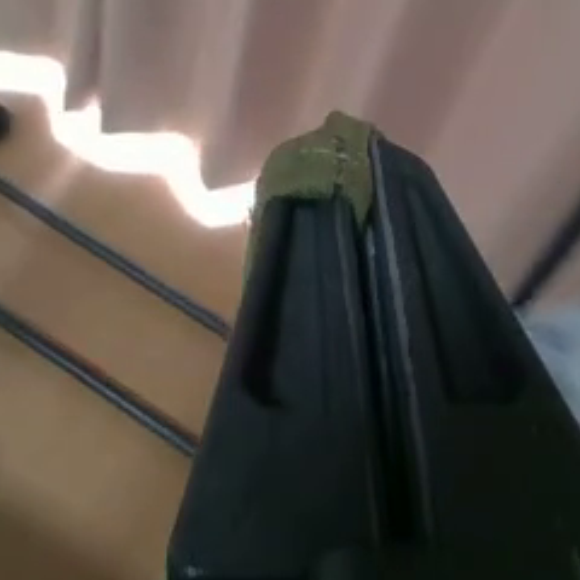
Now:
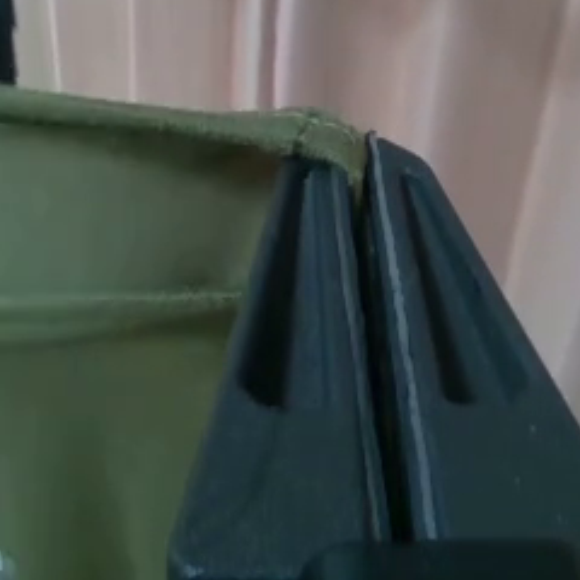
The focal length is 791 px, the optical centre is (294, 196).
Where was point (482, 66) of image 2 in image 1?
out of view
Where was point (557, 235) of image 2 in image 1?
out of view
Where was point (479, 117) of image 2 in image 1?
out of view
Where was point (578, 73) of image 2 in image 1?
out of view
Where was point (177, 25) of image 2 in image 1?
out of view
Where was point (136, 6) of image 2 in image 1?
out of view
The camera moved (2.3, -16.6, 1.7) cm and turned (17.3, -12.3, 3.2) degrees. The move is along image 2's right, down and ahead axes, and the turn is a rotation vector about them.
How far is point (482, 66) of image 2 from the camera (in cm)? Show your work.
In image 1: out of view, so can't triangulate
Depth by eye ≈ 66.2 cm
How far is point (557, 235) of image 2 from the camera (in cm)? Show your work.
In image 1: out of view, so can't triangulate
Depth by eye ≈ 74.5 cm
